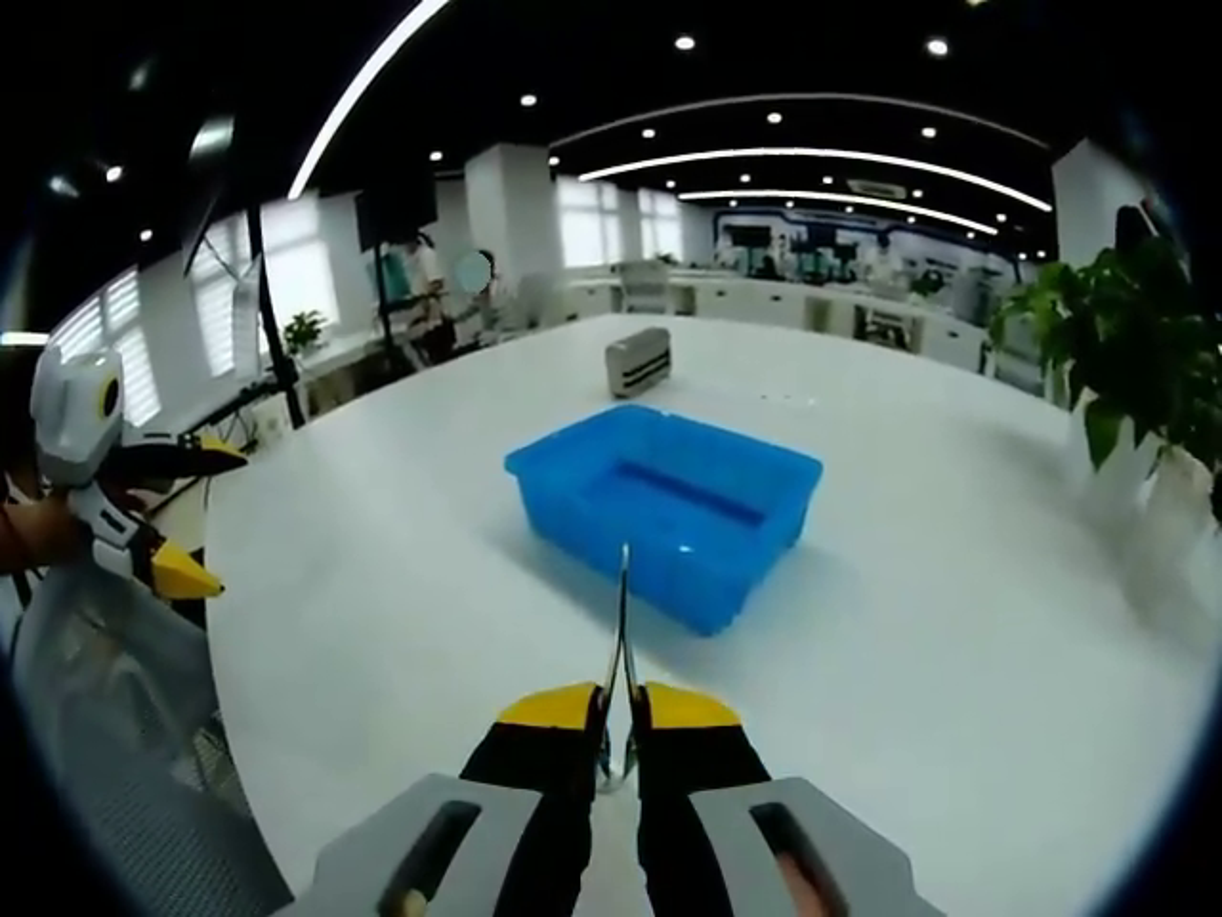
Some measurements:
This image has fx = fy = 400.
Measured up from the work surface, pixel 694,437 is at 1.7 inches.
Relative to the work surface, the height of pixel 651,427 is 1.6 inches.
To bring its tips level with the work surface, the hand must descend 1.9 inches.
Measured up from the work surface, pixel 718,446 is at 1.7 inches.
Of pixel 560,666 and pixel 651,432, pixel 651,432 is higher.
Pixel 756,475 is 1.2 inches above the work surface.
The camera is 6.6 inches above the work surface.
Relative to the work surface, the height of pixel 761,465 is 1.5 inches.
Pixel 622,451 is 0.7 inches above the work surface.
